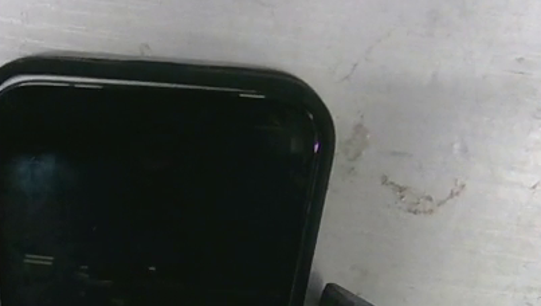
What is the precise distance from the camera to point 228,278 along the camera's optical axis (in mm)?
137

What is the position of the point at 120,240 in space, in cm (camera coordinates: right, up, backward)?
(-3.4, -2.0, -12.8)

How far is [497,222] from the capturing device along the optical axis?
0.495 ft

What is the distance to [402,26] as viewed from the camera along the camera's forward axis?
0.129 m

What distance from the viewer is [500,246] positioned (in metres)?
0.154

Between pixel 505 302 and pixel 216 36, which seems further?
pixel 505 302

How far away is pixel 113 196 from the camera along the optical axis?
0.124 metres

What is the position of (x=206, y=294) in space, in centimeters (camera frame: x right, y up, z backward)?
(-1.6, -3.4, -13.8)

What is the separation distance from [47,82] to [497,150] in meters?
0.100

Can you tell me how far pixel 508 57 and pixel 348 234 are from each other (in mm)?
51

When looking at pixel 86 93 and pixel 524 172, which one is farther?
pixel 524 172

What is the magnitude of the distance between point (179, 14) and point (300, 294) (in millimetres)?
71

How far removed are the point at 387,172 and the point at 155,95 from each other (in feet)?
0.190

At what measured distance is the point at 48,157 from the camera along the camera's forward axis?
118 mm

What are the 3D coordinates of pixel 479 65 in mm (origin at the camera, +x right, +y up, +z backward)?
(43, 18, -135)

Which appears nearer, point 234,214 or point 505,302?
point 234,214

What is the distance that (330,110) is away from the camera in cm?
13.4

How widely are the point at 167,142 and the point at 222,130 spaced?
0.012 meters

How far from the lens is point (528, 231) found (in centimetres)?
15.3

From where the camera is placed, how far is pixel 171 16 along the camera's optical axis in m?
0.122

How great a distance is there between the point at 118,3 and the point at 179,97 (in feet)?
0.075
